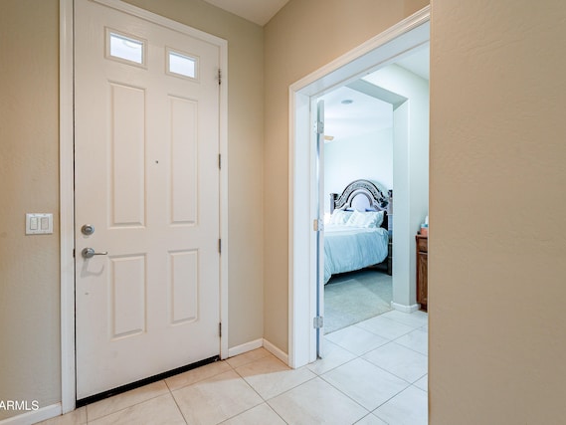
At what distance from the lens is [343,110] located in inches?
187

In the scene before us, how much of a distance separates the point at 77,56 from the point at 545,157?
2294 millimetres

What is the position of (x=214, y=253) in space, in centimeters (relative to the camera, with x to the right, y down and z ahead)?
(-54, 32, 217)

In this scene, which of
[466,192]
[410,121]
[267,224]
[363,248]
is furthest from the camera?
[363,248]

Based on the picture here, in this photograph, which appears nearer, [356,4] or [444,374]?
[444,374]

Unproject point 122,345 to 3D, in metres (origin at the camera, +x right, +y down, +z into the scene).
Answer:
(-1.05, 0.87, 1.80)

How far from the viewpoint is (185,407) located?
1.65 meters

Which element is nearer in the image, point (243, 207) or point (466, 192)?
point (466, 192)

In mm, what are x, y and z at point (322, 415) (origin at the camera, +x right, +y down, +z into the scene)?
(231, 1175, 1578)

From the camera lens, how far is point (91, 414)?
1601 millimetres

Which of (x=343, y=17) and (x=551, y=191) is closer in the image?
(x=551, y=191)

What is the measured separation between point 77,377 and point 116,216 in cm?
99

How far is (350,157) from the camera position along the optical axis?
6571 millimetres

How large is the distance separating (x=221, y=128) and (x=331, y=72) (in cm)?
93

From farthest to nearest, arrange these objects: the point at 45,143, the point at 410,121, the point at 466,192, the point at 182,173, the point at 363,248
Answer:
1. the point at 363,248
2. the point at 410,121
3. the point at 182,173
4. the point at 45,143
5. the point at 466,192

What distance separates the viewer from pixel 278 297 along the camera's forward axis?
2.25m

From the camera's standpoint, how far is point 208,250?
2.14 meters

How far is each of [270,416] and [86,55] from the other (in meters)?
2.41

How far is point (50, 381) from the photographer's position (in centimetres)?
159

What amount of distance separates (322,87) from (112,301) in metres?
2.05

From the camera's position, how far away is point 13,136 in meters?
1.50

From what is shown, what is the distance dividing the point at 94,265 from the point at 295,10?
7.44 ft

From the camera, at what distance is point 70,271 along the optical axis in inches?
64.6
